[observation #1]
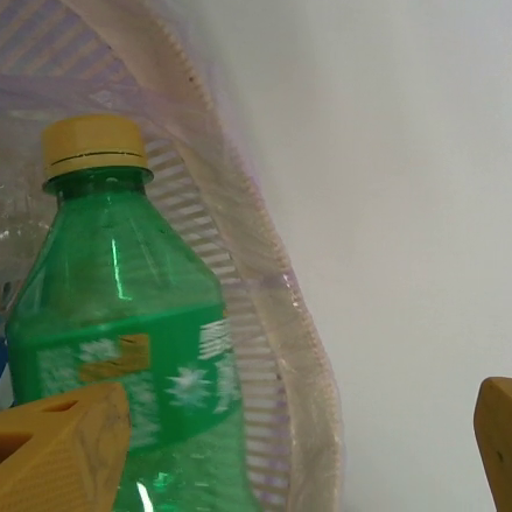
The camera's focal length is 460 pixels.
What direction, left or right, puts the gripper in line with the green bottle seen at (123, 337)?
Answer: Left.
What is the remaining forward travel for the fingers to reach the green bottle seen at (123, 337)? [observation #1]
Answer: 29 millimetres.
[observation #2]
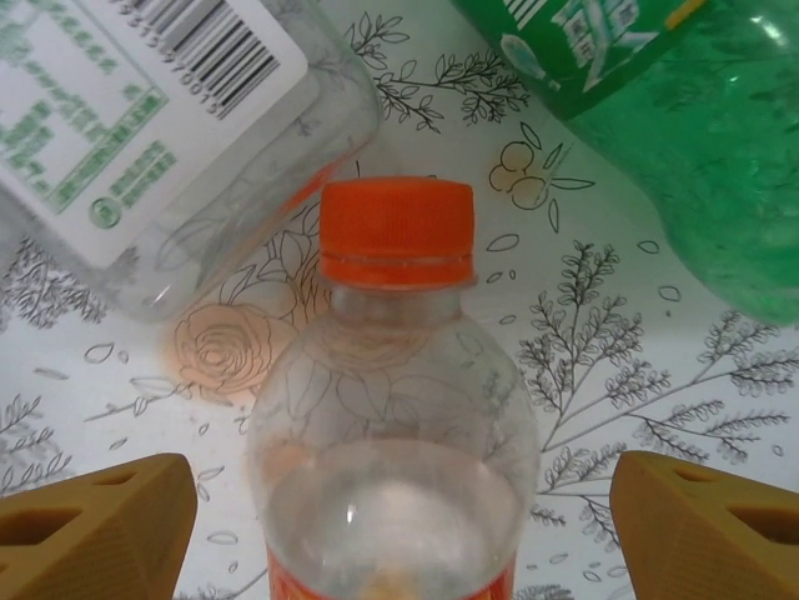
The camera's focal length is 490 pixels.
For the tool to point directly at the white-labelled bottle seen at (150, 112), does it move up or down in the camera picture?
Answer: Up.
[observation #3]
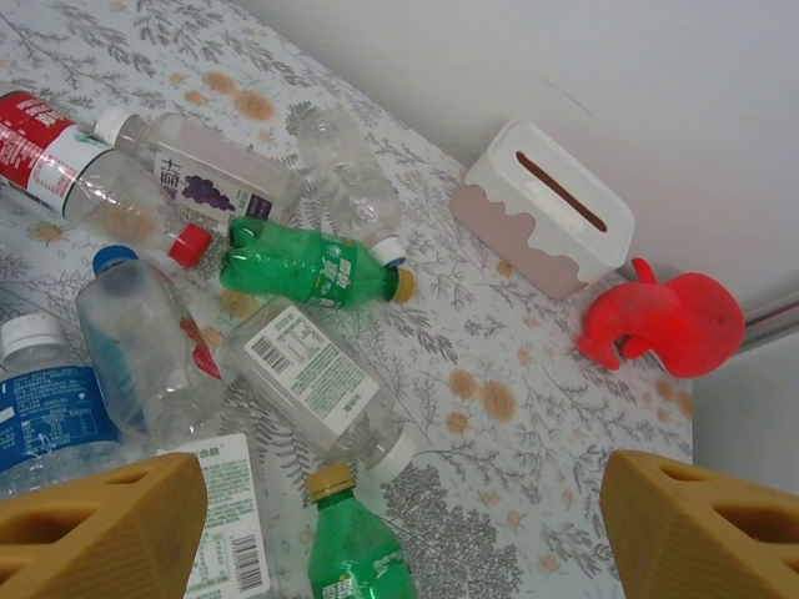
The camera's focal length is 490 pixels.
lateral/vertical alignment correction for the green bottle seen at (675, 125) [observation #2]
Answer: Right: 45 millimetres, then up: 62 millimetres.
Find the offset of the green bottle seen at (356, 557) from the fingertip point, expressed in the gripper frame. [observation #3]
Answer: Left: 27 millimetres, then down: 198 millimetres, then forward: 127 millimetres.
